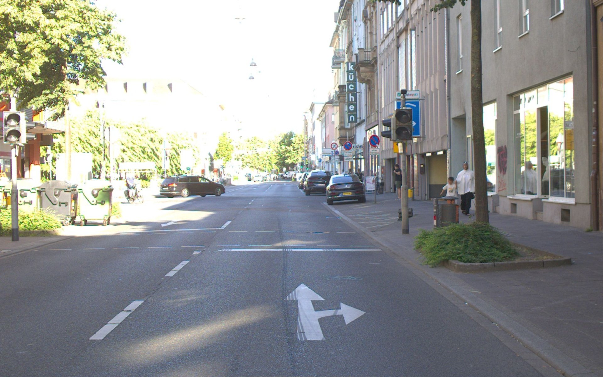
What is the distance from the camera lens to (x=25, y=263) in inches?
738

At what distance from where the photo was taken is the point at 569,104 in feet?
82.9

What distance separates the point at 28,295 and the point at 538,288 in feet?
20.8

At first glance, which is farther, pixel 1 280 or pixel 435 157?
pixel 435 157

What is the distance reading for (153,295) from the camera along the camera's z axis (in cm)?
1316

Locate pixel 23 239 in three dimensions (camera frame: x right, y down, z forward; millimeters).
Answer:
(-6523, 1282, 25400)

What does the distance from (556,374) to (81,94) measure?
33.4 metres

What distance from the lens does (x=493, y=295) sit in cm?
1282

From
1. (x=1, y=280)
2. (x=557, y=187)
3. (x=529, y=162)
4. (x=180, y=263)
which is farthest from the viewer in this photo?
(x=529, y=162)

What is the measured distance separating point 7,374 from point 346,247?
14.2 m

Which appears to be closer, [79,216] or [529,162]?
[529,162]

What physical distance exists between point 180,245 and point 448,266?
7.70 meters

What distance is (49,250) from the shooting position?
22.0 m

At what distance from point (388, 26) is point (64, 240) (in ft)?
147

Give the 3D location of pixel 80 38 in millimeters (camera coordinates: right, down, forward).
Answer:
(-7645, -5079, 37529)

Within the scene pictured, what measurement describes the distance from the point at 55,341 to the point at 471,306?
4.89 metres

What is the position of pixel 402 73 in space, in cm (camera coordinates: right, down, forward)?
(568, -611, 5940)

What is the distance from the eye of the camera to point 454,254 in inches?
634

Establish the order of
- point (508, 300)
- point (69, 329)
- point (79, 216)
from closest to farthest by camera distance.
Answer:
point (69, 329) < point (508, 300) < point (79, 216)

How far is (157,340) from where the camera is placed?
969 centimetres

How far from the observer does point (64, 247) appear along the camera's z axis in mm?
23040

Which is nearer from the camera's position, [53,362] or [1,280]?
[53,362]

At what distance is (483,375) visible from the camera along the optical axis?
8.11 meters
